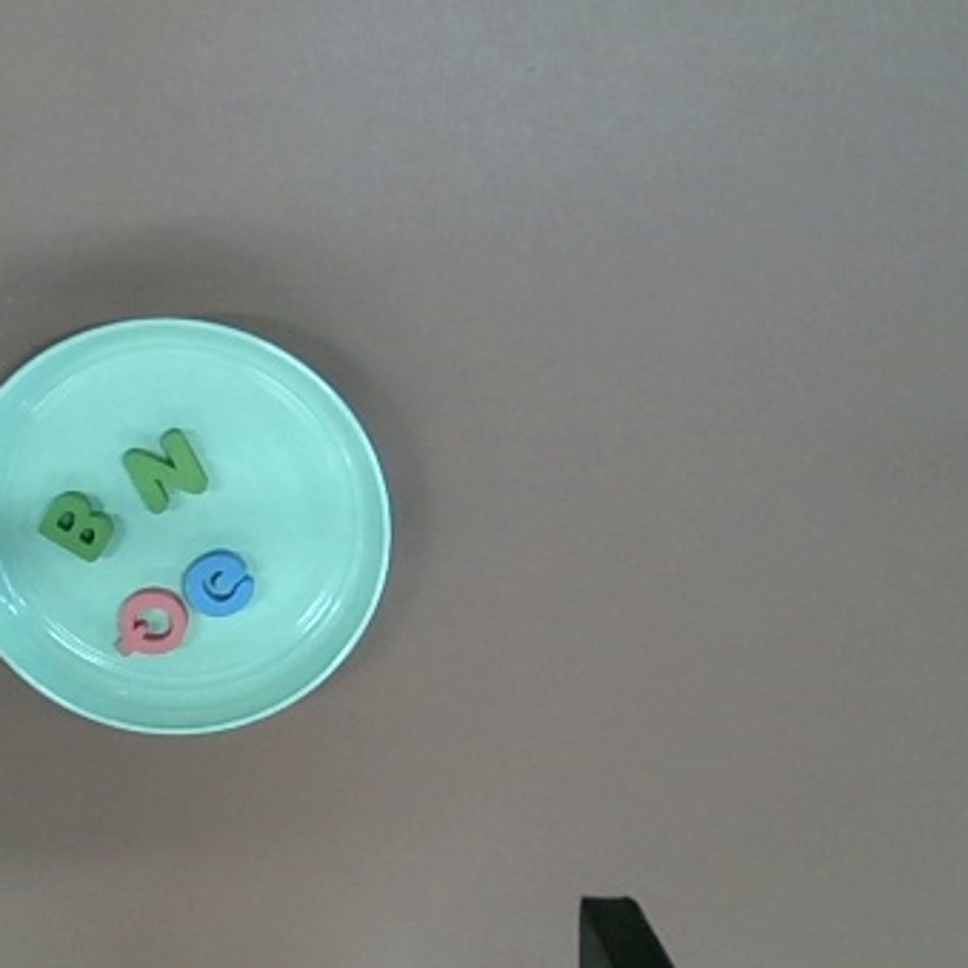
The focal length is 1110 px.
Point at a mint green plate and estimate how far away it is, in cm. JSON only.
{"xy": [298, 498], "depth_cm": 51.6}
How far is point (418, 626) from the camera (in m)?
0.543
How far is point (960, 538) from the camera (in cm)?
53.7
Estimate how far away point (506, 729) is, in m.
0.563
